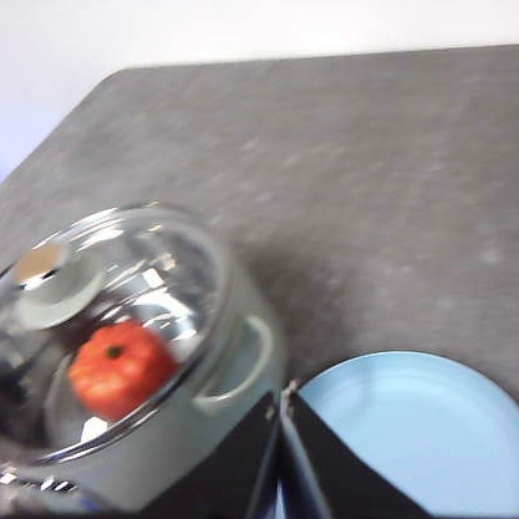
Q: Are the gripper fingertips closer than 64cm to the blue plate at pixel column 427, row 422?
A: yep
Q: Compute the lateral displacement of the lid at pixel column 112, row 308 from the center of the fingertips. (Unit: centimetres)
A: left 15.7cm
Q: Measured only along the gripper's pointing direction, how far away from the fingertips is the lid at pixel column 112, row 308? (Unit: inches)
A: 14.6in
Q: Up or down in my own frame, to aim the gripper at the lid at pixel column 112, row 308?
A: down
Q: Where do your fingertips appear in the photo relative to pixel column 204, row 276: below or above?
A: below
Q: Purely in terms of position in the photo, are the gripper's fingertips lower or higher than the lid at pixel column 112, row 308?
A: lower
